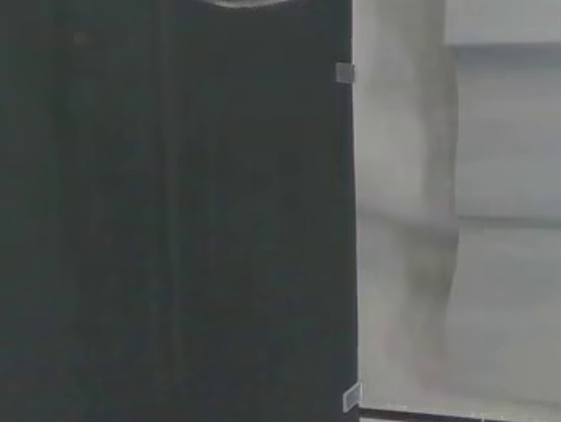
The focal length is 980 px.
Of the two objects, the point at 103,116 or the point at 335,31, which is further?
the point at 335,31

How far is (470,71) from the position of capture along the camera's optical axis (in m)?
1.187

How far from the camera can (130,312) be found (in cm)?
55.0

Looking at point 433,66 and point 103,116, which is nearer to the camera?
point 103,116

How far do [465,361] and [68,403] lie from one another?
87.7 centimetres

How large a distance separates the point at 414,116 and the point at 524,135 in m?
0.137

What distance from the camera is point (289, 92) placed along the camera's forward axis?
0.736 metres

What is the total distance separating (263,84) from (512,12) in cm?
54.6

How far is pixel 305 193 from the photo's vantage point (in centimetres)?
76.7

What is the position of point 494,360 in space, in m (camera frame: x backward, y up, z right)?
(-1.279, -0.193, 0.275)

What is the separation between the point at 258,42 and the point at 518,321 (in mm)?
694

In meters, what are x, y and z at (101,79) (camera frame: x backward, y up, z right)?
(-0.520, 0.070, -0.096)

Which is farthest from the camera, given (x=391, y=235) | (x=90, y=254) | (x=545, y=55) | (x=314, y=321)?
(x=391, y=235)

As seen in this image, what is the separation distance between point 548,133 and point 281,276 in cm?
55.7

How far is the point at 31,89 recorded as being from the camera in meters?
0.469

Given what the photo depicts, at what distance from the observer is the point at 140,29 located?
21.75 inches

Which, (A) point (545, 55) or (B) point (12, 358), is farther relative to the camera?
(A) point (545, 55)

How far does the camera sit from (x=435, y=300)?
1300 mm

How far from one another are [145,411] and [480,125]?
744 millimetres

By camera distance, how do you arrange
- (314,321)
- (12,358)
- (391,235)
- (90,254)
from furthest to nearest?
(391,235) → (314,321) → (90,254) → (12,358)

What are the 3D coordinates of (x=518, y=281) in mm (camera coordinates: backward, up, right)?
(-1236, -88, 295)

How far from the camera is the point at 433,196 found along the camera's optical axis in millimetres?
1256

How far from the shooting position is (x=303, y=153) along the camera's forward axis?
0.762 meters
